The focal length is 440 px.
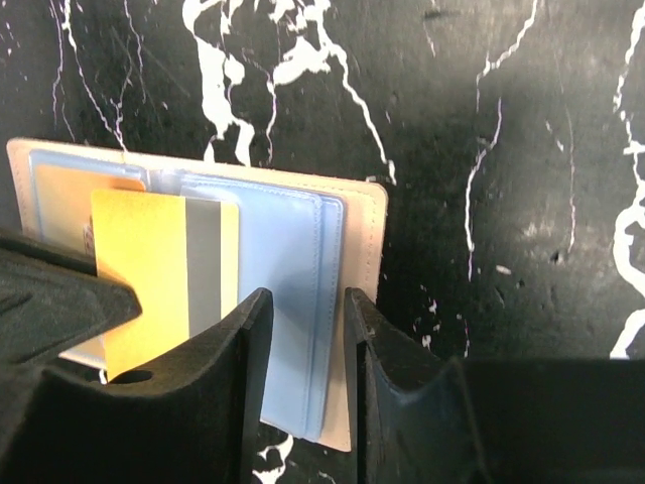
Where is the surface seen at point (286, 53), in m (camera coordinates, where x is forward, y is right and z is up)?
(0.137, -0.011, 0.059)

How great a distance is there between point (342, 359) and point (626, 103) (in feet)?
0.384

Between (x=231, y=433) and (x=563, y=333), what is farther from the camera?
(x=563, y=333)

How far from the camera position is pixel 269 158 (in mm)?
149

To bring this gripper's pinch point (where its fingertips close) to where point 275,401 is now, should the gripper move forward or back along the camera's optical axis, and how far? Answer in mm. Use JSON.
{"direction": "forward", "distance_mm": 22}

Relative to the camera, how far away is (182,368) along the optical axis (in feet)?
0.259

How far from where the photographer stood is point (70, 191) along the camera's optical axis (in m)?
0.176

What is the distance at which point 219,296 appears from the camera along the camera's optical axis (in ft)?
0.541

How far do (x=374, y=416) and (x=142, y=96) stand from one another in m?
0.139

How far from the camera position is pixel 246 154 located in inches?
5.97

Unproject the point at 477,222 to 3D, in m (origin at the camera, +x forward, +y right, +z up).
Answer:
(0.132, 0.047, 0.006)

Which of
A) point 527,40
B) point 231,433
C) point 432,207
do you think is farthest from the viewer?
point 432,207

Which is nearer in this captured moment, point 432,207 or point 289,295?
point 432,207

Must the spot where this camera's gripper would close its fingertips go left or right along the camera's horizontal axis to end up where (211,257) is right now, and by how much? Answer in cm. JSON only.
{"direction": "left", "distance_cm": 3.5}

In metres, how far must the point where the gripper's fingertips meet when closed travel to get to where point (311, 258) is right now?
0.014

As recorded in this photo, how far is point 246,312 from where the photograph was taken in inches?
4.63

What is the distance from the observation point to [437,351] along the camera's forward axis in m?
0.149

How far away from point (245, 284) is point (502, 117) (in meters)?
0.101

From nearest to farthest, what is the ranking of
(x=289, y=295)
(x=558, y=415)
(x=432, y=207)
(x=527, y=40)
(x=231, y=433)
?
(x=558, y=415)
(x=231, y=433)
(x=527, y=40)
(x=432, y=207)
(x=289, y=295)

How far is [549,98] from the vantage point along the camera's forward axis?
116 mm

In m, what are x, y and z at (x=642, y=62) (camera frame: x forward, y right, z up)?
(0.107, 0.080, 0.045)

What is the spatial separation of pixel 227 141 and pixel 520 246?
0.102 m

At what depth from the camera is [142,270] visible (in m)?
0.163

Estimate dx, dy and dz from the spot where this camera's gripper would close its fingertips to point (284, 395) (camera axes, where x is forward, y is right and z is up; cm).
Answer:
(2.0, -0.9, -4.0)

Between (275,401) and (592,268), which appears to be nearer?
(592,268)

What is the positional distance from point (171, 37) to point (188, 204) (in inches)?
2.21

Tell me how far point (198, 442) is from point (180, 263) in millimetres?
99
